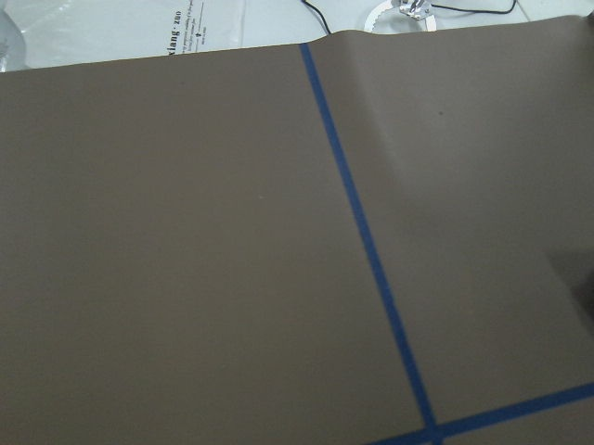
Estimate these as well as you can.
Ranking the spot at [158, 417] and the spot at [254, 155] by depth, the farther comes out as the spot at [254, 155].
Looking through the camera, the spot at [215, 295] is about 364 millimetres away.
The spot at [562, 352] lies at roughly 362 millimetres from the camera.
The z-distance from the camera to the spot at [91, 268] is 368 millimetres.
